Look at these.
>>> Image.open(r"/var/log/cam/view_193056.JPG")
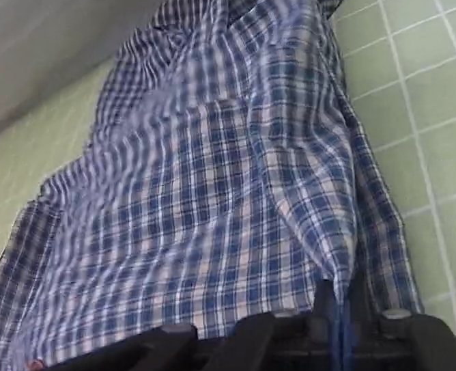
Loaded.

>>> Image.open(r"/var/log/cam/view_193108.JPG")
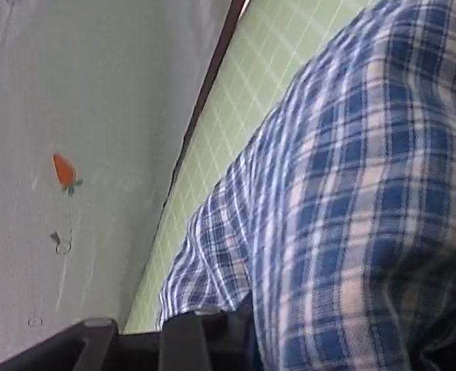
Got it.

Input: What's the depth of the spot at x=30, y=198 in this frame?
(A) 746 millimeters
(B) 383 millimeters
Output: A
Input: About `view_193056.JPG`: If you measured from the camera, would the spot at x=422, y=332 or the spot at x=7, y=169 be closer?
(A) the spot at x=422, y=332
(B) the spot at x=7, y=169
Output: A
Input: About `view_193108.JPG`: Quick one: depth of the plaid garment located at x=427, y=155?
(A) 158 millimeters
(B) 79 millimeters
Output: B
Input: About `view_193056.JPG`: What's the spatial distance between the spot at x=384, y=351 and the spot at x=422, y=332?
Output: 8 millimeters
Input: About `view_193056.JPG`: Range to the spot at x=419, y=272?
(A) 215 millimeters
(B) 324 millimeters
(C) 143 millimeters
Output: A
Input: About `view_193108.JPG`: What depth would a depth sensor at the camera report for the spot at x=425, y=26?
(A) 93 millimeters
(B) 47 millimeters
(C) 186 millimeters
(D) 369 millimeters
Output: A
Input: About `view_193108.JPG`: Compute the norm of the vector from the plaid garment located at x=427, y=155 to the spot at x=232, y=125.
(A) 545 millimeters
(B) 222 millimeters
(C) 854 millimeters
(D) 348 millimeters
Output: A
